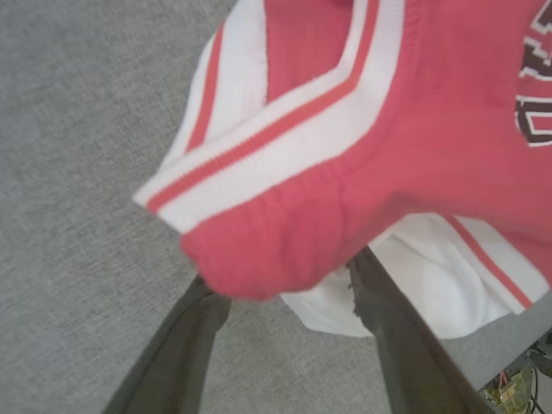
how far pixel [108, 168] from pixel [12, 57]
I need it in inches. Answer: 1.6 inches
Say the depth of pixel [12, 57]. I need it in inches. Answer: 3.3 inches
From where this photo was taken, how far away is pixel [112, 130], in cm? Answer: 9.1 centimetres
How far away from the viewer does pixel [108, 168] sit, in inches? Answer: 3.6 inches
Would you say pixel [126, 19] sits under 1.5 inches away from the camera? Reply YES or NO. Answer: NO
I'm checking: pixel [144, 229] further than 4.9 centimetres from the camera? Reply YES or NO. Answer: YES
